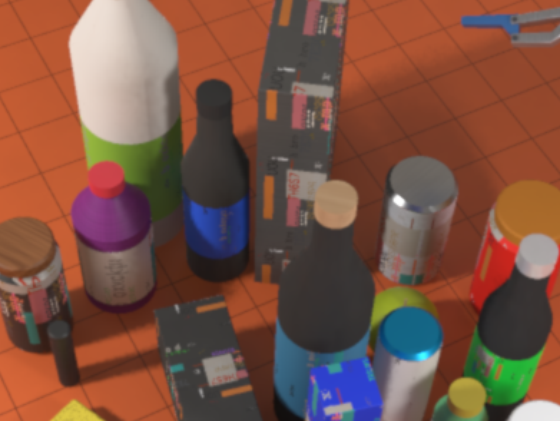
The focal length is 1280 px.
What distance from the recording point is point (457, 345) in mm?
1184

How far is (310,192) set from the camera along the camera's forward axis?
1.10 m

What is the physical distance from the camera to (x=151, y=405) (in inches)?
44.80

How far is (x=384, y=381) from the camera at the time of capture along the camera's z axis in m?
1.06

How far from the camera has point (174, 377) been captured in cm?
107.6

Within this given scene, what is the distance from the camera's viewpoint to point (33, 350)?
1.16 m
